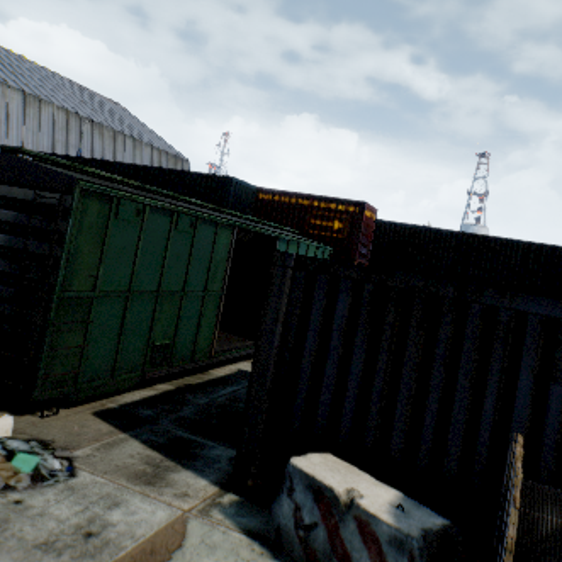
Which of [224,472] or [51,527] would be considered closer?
[51,527]

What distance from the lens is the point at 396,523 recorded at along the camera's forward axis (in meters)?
4.90

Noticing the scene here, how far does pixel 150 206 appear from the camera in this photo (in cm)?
951

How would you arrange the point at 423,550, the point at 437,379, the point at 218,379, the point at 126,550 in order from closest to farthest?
the point at 423,550, the point at 126,550, the point at 437,379, the point at 218,379

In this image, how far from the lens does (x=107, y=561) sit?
17.0ft

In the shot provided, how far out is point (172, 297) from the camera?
10748 millimetres

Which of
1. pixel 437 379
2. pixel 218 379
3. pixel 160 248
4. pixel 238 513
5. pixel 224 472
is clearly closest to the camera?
pixel 437 379

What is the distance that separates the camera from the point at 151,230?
382 inches

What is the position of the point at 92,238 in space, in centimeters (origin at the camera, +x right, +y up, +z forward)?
(-287, 69, 837)

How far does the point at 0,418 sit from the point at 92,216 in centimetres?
300

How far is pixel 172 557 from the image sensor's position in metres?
5.40

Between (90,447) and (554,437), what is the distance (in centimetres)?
566

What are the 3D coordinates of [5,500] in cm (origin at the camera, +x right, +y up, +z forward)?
(-280, -220, 589)

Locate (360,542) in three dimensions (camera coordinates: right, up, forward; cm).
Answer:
(73, -231, 511)

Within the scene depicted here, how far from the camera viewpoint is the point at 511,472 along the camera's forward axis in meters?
4.44

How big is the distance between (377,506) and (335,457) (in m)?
1.10

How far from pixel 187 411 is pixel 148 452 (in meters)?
2.01

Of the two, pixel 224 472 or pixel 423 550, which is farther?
pixel 224 472

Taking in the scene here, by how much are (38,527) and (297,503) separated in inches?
98.6

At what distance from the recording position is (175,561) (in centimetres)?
536

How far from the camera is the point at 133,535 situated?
565cm

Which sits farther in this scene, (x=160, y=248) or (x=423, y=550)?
(x=160, y=248)

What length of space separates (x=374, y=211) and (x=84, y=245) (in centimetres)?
2012
